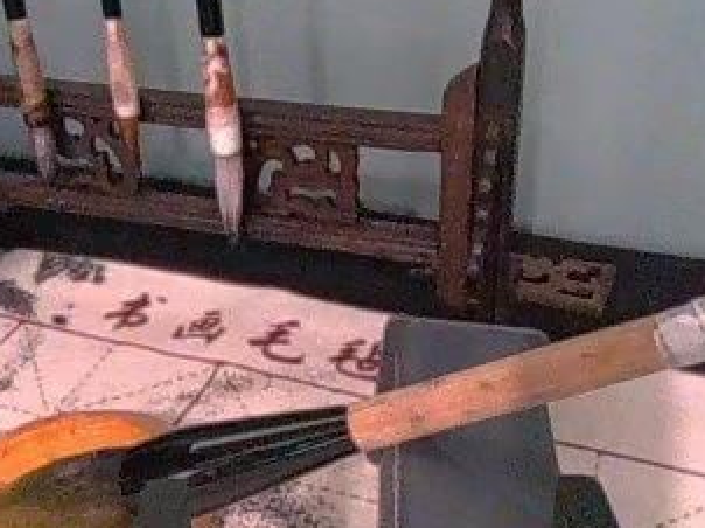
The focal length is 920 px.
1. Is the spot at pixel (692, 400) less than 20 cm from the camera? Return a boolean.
false
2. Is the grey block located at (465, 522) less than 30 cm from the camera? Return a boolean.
true
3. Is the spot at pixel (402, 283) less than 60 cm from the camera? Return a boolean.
true
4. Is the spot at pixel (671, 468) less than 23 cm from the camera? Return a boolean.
false
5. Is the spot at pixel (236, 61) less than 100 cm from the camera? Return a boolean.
true
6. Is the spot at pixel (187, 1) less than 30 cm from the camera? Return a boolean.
false
